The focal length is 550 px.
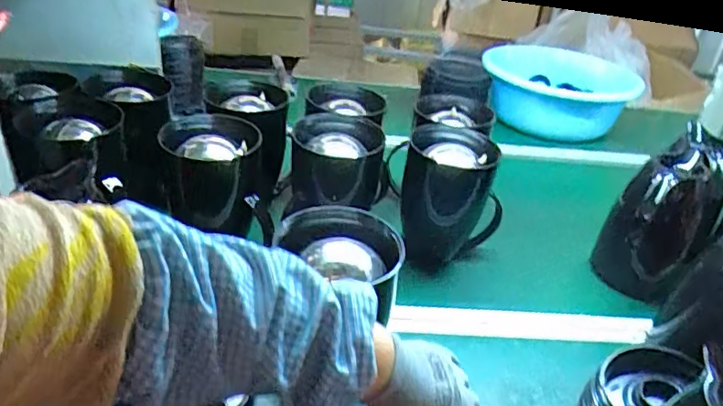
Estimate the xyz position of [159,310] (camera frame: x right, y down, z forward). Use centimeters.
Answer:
(-11.5, 6.1, 31.5)

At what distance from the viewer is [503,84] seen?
4.250 feet

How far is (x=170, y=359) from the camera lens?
0.34m

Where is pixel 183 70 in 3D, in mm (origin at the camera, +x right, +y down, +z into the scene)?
(-351, -261, 1092)

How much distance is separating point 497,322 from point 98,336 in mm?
569

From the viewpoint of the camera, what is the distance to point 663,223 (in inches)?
32.25

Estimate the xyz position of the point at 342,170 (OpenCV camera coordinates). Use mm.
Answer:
(-29, -51, 862)

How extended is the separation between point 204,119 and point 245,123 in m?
0.07

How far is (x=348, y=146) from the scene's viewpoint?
76.5 centimetres

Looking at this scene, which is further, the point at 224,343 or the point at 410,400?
the point at 410,400

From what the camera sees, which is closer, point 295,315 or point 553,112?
point 295,315

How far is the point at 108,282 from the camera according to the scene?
0.972ft

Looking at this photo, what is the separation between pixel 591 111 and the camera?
1.34m

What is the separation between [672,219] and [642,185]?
0.07 metres

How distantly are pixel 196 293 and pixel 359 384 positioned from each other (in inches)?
5.34

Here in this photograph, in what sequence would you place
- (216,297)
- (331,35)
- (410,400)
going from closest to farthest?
(216,297), (410,400), (331,35)

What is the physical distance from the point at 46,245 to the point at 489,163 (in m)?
0.64

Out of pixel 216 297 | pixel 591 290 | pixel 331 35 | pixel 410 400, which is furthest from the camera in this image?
pixel 331 35

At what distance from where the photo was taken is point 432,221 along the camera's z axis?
863 mm

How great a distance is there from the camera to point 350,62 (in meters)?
2.42

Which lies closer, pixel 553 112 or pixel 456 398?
pixel 456 398

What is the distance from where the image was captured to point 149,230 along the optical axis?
333 mm

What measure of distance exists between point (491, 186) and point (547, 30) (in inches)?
74.00
